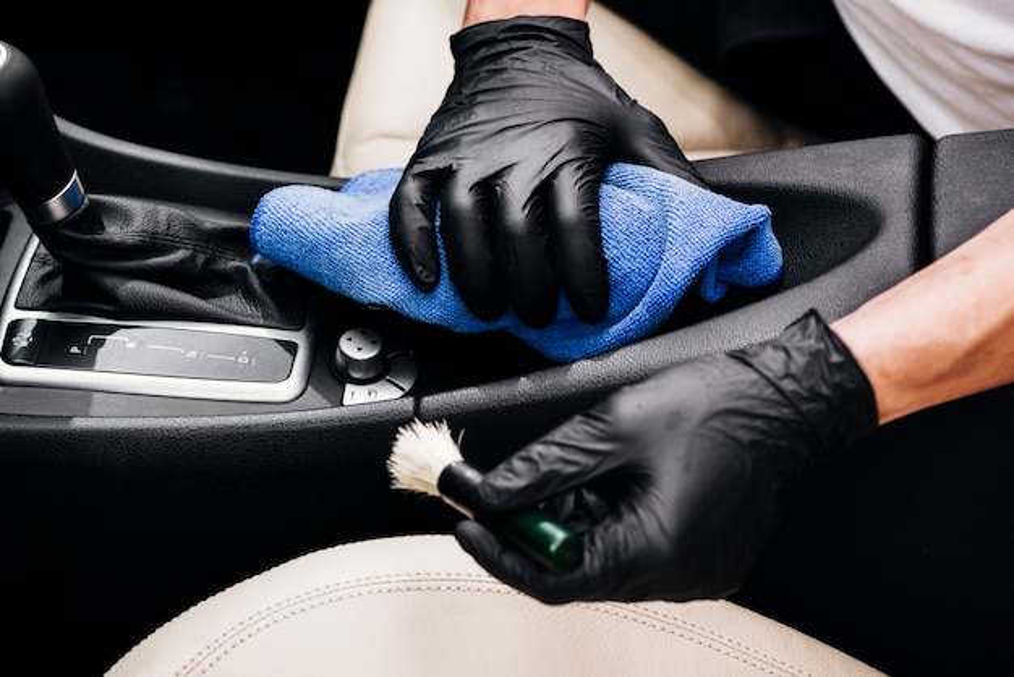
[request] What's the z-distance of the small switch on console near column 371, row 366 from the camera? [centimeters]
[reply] 96.7 centimetres, roughly.
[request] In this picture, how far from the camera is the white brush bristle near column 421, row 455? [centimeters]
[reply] Estimated at 83.4 centimetres.
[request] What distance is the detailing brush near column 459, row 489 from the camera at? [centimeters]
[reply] I'd estimate 80.5 centimetres.
